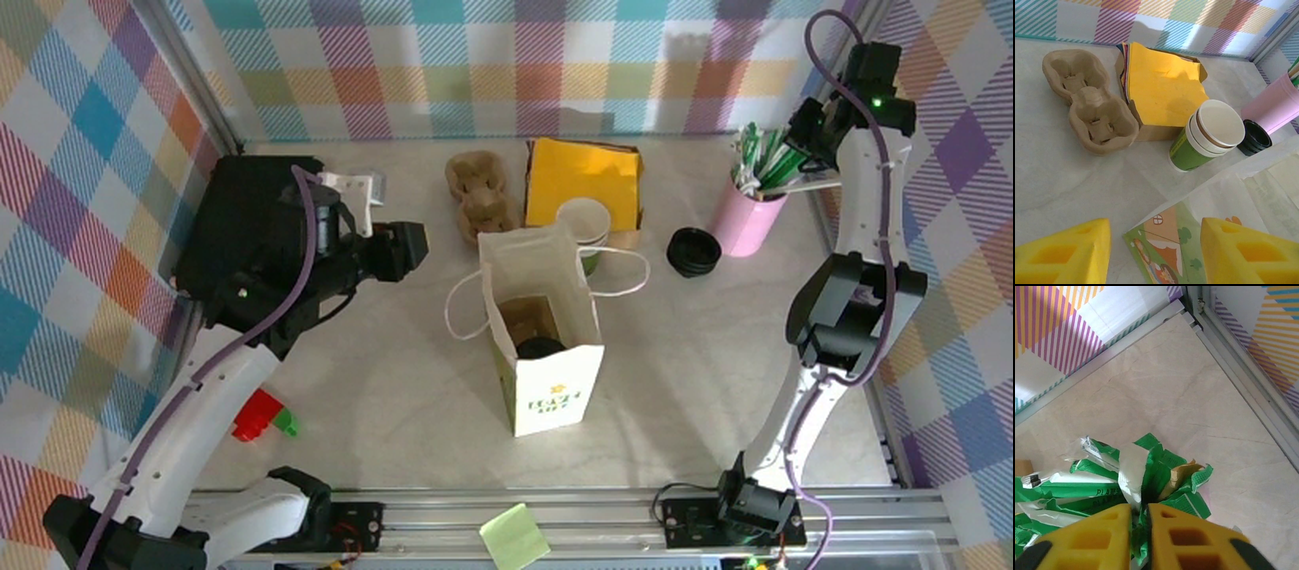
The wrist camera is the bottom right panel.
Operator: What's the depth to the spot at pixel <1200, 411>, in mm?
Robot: About 324 mm.
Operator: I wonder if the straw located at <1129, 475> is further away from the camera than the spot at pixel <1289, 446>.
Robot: No.
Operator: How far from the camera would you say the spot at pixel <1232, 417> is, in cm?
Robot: About 31.5 cm.
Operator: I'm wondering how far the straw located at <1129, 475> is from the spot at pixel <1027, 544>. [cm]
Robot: About 6.8 cm.
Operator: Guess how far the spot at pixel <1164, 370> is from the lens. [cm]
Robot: About 34.6 cm.
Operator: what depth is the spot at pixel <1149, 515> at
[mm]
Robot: About 81 mm.
